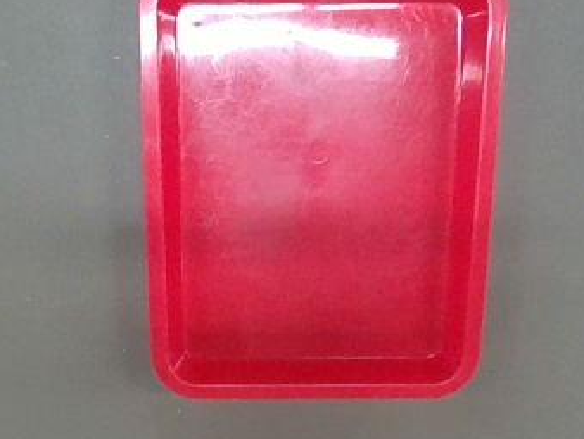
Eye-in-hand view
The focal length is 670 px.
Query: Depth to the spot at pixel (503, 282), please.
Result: around 56.1 cm
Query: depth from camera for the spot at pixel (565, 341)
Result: around 57.2 cm
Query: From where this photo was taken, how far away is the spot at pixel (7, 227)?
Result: around 53.4 cm
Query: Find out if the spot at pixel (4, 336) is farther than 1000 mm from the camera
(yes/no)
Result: no
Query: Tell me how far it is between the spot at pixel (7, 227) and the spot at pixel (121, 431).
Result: around 20.0 cm
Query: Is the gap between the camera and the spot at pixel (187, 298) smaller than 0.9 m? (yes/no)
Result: yes
